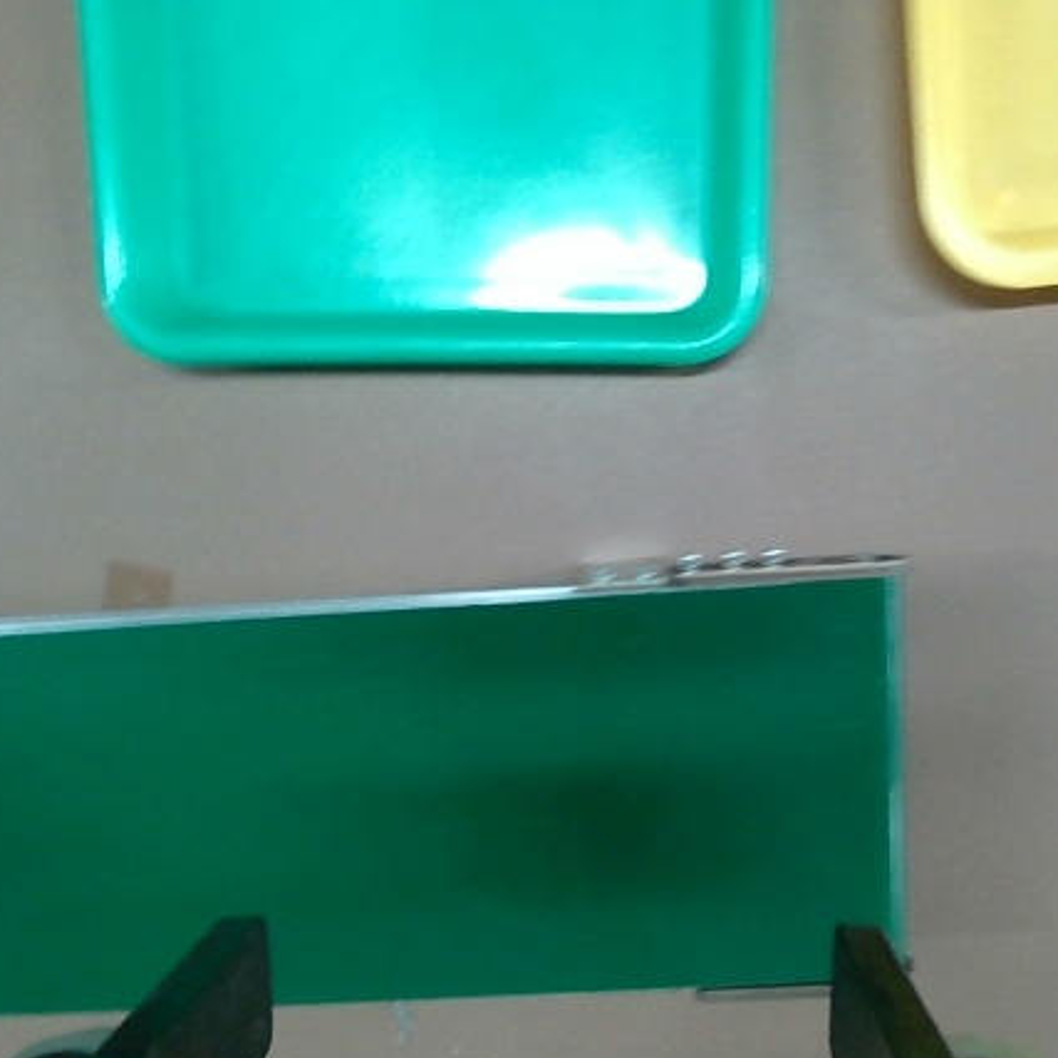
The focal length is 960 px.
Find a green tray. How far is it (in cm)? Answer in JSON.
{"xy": [338, 179], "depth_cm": 37.7}
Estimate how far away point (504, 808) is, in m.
0.345
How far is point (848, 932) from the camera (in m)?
0.142
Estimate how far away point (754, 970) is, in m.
0.352
